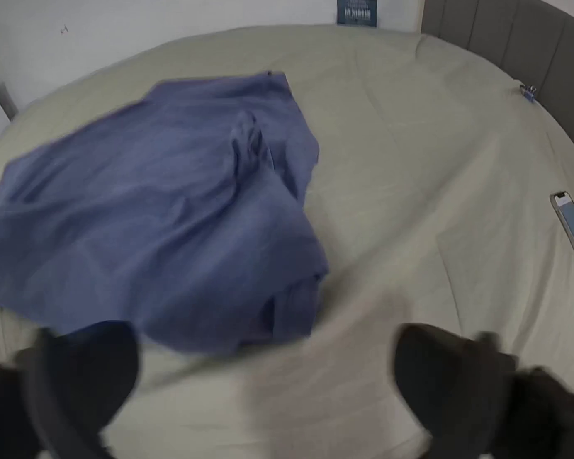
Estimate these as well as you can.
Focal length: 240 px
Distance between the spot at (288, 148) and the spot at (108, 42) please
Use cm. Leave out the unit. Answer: 106.2
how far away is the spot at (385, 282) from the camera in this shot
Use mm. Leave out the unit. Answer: 153
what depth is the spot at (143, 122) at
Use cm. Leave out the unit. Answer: 25.7
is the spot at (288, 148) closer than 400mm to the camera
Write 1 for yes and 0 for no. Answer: 1
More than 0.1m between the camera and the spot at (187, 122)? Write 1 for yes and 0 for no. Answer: 1
